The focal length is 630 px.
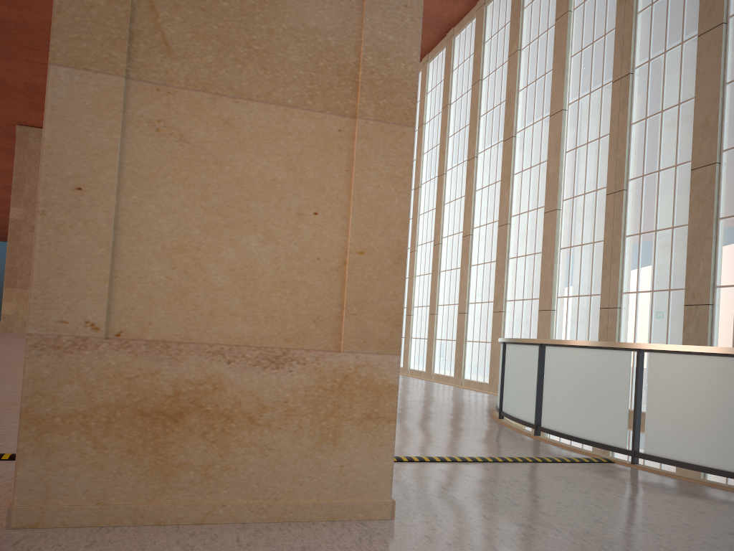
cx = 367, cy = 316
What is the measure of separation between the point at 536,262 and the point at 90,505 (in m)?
20.5

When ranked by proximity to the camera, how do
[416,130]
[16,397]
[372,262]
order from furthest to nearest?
[416,130] → [16,397] → [372,262]

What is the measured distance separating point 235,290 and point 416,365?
28.6 meters

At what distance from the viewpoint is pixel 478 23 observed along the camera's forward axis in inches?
1143

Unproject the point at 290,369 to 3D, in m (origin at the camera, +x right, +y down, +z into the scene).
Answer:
(-0.65, 0.44, 5.39)

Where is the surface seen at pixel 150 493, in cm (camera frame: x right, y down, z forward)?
(-172, 140, 504)

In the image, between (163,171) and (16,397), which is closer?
(163,171)

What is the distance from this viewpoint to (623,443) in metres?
9.35

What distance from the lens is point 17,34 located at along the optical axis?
117ft

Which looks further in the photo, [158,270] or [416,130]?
[416,130]

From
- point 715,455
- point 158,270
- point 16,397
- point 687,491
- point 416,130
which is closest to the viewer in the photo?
point 158,270

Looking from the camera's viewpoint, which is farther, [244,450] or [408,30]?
[408,30]

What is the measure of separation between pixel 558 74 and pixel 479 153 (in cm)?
615

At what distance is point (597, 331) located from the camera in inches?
775

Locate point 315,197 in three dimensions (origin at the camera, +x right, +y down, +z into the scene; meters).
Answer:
(-0.45, -1.03, 5.50)

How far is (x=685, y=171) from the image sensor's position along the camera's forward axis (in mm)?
16740

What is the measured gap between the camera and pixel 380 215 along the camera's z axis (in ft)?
18.5

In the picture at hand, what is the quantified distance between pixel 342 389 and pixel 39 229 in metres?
2.71

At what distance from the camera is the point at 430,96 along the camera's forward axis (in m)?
34.4

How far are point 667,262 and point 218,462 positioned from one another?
15.4 m

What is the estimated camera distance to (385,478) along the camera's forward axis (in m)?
5.64

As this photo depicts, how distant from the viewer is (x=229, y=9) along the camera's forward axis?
5.29 meters

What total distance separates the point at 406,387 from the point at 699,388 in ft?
44.2
